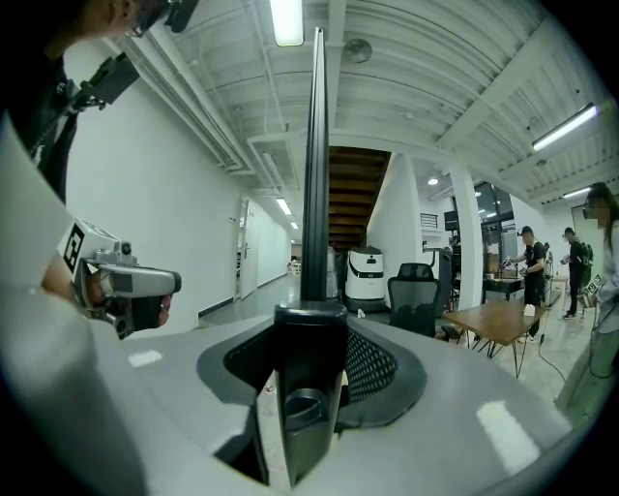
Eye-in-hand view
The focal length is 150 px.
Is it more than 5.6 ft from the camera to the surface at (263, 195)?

Yes

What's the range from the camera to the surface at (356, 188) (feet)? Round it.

8 ft

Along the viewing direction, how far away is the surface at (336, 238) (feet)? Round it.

11 ft

